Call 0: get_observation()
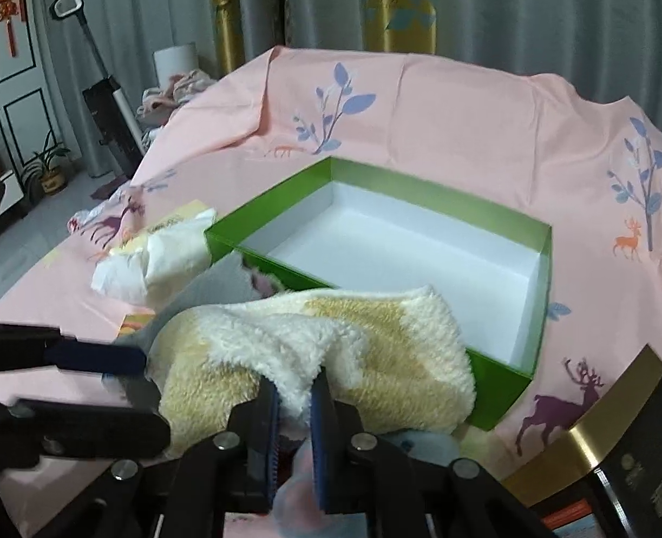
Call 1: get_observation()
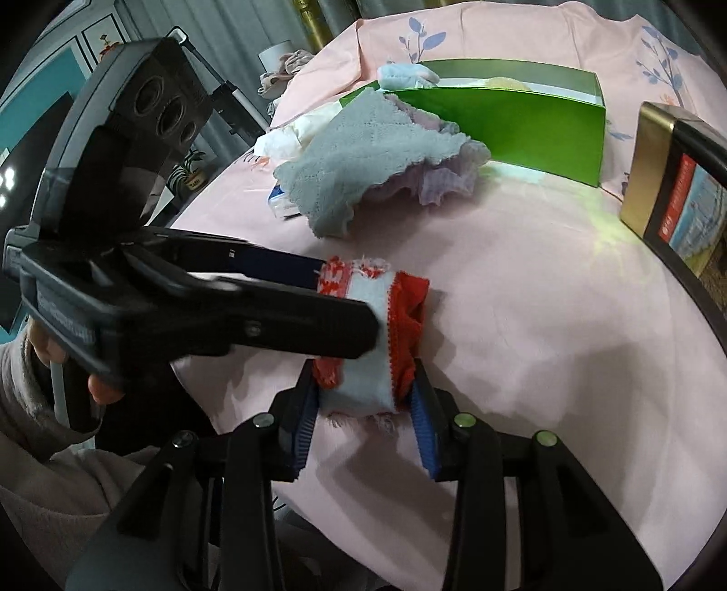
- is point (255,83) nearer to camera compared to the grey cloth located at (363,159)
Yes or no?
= No.
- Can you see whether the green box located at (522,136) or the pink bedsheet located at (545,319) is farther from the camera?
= green box
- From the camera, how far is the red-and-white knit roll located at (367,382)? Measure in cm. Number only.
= 9.6
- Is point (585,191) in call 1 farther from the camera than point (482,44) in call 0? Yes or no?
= No.
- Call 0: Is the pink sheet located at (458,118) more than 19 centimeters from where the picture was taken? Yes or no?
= Yes.
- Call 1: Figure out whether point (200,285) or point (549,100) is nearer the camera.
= point (200,285)
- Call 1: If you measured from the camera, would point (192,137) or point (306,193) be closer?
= point (192,137)
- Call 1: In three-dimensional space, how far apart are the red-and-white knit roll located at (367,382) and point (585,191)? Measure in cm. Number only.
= 21.4
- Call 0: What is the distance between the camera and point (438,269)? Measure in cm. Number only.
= 33.3
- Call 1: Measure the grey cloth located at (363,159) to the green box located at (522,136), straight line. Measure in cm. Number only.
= 13.4
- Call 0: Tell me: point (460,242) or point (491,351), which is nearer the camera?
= point (491,351)
